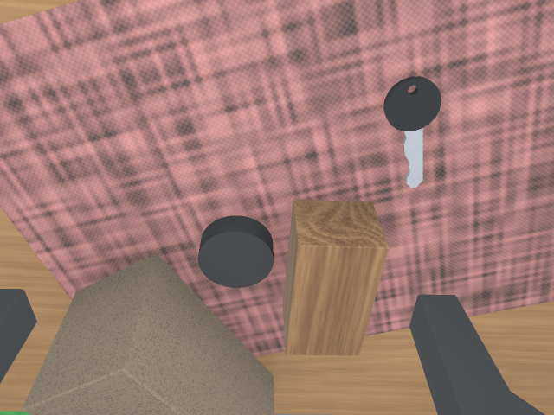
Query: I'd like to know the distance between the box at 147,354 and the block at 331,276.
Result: A string stretched from the box at 147,354 to the block at 331,276 would measure 8.4 centimeters.
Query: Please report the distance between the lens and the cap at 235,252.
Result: Along the camera's viewing axis, the cap at 235,252 is 20.8 centimeters out.
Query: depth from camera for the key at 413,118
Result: The key at 413,118 has a depth from the camera of 18.2 centimeters.
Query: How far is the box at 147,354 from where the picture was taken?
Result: From the lens, the box at 147,354 is about 18.4 centimeters away.
